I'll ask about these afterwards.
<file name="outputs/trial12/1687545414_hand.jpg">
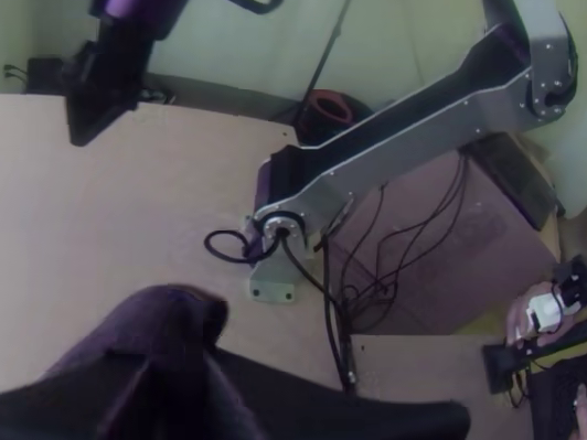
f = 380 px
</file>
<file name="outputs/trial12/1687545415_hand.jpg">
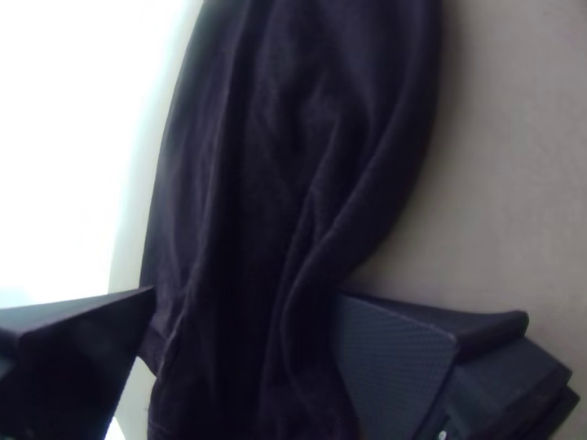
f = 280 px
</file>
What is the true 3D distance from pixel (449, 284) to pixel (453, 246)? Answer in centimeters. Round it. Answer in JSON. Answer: {"result_cm": 1}
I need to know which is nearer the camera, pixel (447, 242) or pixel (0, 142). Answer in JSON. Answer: {"result": "pixel (447, 242)"}
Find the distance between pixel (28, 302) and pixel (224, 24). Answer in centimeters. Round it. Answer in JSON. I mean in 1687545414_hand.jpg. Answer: {"result_cm": 167}
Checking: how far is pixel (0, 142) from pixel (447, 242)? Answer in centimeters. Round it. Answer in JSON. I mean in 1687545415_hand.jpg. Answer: {"result_cm": 56}
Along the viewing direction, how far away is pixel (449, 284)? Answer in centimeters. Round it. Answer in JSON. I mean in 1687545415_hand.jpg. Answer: {"result_cm": 7}
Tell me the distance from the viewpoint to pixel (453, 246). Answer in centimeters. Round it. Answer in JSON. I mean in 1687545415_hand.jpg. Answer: {"result_cm": 7}
